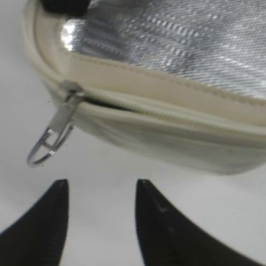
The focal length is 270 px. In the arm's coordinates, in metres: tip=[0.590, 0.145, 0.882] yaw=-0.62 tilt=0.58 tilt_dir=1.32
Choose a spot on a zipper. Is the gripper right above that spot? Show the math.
Zipper: pixel (149, 107)
Where the gripper would land: (129, 188)
Gap right in the picture ≈ 0.022 m
Gap up in the picture ≈ 0.039 m
Picture right, in the arm's axes = (cos(yaw), sin(yaw)) = (cos(-0.62), sin(-0.62)) = (0.814, -0.581)
Picture up, in the arm's axes = (-sin(yaw), cos(yaw)) = (0.581, 0.814)
Move = gap right * picture right + gap up * picture up = 0.022 * (0.814, -0.581) + 0.039 * (0.581, 0.814) = (0.041, 0.019) m
New position = tip + move = (0.590, 0.145) + (0.041, 0.019) = (0.631, 0.164) m
Distance to move = sqrt(0.041^2 + 0.019^2) = 0.045 m
Lined up (within 0.02 m)? 0.045 >= 0.02, so no
